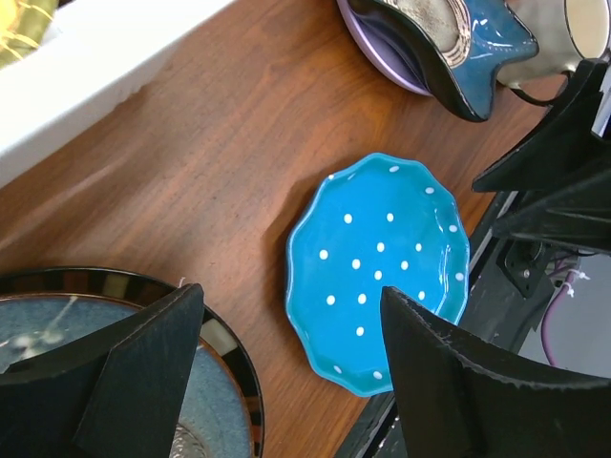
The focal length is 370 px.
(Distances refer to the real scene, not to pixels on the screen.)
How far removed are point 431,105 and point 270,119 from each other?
0.576 ft

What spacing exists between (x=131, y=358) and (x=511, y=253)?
420 mm

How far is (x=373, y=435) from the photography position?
33.2 cm

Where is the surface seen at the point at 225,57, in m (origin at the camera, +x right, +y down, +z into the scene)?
(-0.061, -0.123, 0.261)

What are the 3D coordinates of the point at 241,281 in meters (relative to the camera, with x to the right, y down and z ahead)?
(-0.051, 0.035, 0.268)

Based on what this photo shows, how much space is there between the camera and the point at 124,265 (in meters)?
0.23

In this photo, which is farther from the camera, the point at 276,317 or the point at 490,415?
the point at 276,317

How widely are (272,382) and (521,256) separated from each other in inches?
12.55

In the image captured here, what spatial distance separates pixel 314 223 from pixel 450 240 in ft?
0.49

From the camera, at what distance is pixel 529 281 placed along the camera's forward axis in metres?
0.43

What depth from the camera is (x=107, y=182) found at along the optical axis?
0.23 meters

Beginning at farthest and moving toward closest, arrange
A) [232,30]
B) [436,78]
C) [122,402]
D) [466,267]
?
[466,267] > [436,78] > [232,30] > [122,402]

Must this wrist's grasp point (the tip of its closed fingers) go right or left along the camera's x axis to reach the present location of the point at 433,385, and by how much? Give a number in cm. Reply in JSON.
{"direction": "right", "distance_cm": 3.7}

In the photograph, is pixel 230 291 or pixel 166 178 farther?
pixel 230 291

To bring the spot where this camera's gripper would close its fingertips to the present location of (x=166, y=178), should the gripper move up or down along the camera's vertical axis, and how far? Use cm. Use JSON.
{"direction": "up", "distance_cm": 5.9}

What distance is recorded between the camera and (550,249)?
17.88 inches

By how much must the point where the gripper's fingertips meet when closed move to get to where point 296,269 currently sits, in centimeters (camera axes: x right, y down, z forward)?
(-0.3, 0.3, 12.2)

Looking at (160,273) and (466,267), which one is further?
(466,267)

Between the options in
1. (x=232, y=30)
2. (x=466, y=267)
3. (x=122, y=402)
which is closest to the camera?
(x=122, y=402)

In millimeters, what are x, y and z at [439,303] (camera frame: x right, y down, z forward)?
(123, 69, 356)

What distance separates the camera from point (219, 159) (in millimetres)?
259

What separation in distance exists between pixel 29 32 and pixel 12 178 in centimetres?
7.8

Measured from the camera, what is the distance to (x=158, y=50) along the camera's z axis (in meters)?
0.09

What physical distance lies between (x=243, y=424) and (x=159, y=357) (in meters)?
0.14

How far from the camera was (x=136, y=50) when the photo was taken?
0.08m

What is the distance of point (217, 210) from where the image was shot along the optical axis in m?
0.26

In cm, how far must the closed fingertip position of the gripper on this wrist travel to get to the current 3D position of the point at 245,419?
11.4
